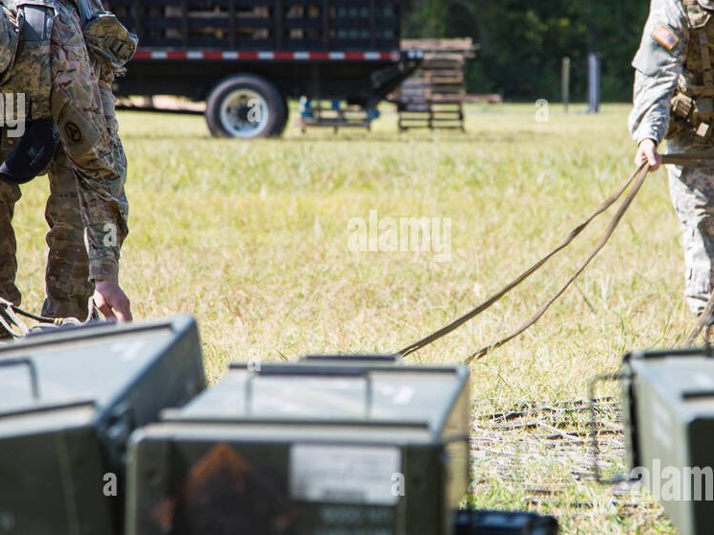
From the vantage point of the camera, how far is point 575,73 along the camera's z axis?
4345 centimetres

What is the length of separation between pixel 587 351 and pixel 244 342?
148 cm

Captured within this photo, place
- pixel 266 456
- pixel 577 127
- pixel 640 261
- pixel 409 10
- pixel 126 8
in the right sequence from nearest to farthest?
pixel 266 456 → pixel 640 261 → pixel 126 8 → pixel 577 127 → pixel 409 10

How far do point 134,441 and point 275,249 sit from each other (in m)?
5.91

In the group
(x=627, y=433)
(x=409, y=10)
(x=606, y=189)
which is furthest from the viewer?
(x=409, y=10)

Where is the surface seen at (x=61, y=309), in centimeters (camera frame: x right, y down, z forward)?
(-122, 17, 492)

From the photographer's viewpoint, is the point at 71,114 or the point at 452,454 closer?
the point at 452,454

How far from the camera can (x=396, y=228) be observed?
27.6ft

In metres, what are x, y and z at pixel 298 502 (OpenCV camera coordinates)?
(-0.08, 0.34, 1.69)

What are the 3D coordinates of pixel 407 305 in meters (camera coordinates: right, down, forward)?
(0.26, 0.19, 5.98)

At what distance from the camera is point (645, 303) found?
19.7ft

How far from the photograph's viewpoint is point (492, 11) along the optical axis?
4299cm

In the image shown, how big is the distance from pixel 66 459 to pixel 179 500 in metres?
0.18

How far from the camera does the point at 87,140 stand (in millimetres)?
4226

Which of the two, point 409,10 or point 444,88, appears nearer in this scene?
point 444,88

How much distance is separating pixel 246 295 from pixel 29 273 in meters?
1.43

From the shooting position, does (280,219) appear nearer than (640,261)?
No

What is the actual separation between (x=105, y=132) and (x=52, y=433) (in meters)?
2.78

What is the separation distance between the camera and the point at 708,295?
17.7 ft

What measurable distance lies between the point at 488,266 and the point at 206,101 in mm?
10720

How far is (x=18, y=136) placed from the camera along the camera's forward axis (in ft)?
14.5

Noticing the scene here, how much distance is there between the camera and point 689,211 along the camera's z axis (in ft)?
18.0

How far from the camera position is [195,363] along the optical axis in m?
2.35
